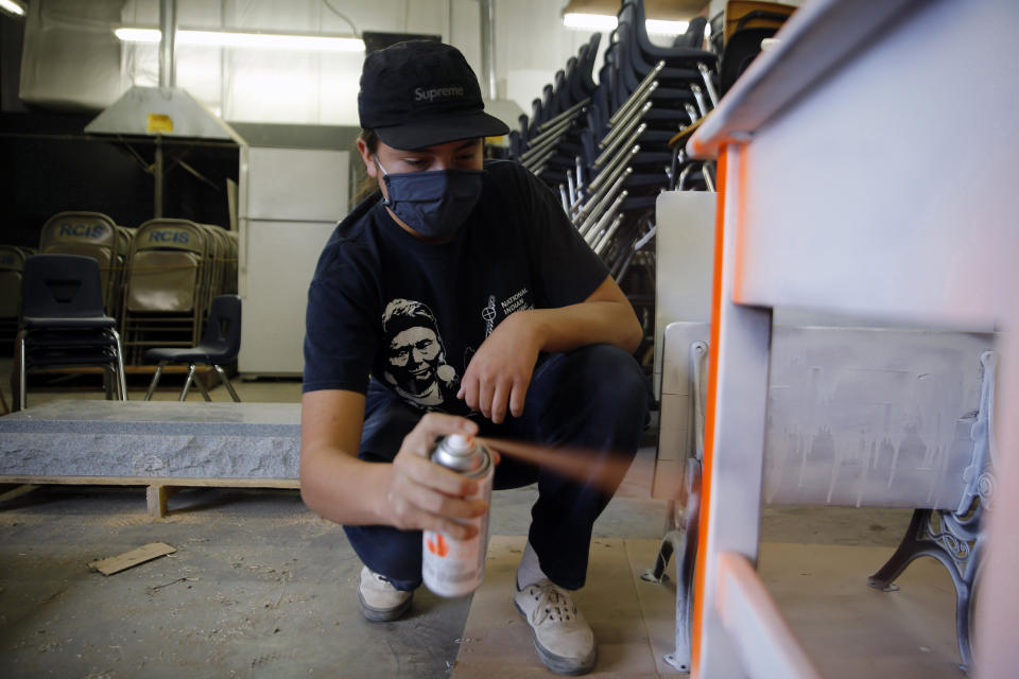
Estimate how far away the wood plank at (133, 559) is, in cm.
171.4
